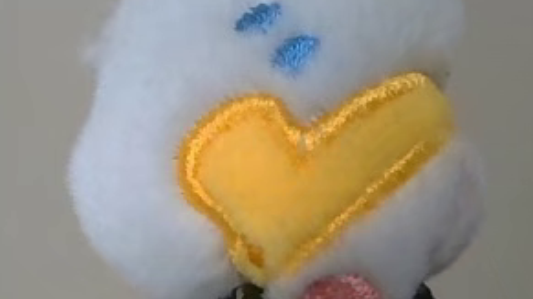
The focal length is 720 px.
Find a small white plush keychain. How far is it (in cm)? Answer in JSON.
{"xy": [271, 142], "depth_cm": 7.3}
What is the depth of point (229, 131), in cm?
7.5
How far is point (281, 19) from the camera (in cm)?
7.6
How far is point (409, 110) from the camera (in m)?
0.072
